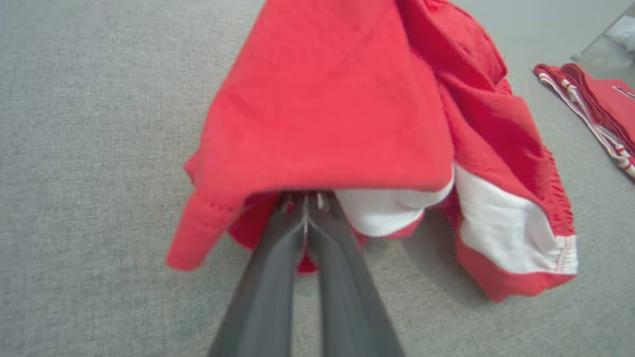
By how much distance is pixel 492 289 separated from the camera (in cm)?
16.8

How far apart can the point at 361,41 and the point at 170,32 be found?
0.650 ft

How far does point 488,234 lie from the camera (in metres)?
0.143

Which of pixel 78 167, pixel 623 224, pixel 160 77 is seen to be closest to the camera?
pixel 78 167

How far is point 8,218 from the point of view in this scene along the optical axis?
124mm

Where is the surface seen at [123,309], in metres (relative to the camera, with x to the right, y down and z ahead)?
(-0.085, 0.058, 0.124)

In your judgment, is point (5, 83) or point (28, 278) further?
point (5, 83)

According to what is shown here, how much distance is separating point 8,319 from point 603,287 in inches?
14.26

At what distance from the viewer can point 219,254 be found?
0.487 ft

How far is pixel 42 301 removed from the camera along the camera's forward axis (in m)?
0.115

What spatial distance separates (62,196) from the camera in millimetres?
137

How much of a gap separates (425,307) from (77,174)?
202 mm

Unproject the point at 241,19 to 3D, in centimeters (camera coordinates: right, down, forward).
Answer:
(-7.3, -15.5, 27.0)

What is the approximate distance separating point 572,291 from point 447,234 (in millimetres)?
105

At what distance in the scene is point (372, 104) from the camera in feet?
0.334

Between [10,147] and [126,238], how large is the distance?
0.084 metres

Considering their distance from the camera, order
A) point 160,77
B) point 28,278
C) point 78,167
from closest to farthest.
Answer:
point 28,278 < point 78,167 < point 160,77

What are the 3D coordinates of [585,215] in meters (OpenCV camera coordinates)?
(0.230, 0.032, 0.263)

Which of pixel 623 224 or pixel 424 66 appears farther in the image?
pixel 623 224

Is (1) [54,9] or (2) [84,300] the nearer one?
(2) [84,300]

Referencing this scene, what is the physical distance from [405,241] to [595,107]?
1.142 ft

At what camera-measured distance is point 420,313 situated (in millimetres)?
170

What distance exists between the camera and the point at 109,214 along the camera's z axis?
0.140 meters
